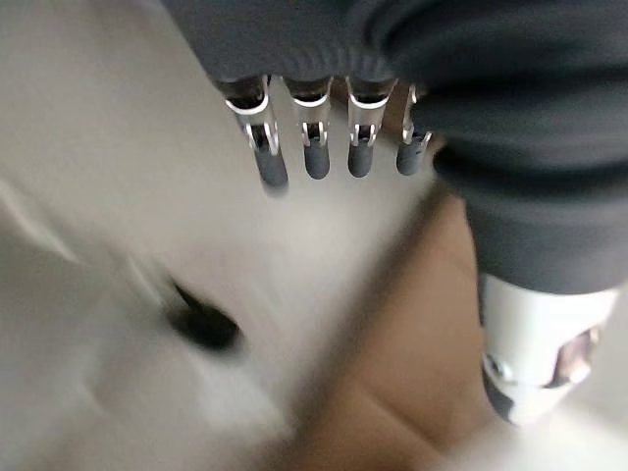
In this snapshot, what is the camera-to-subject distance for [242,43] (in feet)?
0.240

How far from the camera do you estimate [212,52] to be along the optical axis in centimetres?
7.8

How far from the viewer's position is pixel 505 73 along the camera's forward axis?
5.2 centimetres

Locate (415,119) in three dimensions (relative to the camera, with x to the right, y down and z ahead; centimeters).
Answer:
(2.1, -3.0, 6.8)

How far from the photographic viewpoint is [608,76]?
0.149 ft

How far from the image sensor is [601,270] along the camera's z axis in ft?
0.283

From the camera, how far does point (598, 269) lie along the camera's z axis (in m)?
0.086

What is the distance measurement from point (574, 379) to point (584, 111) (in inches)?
4.46

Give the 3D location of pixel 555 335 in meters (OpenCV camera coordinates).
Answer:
(0.082, 0.028, 0.107)

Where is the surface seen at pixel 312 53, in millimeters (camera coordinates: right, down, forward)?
(-2, -45, 70)

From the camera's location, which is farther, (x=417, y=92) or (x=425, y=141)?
(x=425, y=141)

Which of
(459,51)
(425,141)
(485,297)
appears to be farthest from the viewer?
(425,141)

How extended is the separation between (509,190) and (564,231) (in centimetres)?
1.7

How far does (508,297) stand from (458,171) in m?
0.058

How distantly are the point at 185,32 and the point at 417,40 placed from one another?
56mm

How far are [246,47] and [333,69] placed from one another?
2.1cm

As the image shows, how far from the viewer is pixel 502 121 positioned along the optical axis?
54mm

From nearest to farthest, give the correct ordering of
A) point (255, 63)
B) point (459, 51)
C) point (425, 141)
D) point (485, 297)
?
point (459, 51) → point (255, 63) → point (485, 297) → point (425, 141)

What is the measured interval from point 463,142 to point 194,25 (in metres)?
0.067

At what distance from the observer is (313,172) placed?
199 millimetres

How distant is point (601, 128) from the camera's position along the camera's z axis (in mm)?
50

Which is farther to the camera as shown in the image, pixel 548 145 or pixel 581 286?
pixel 581 286

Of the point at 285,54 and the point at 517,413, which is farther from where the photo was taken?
the point at 517,413
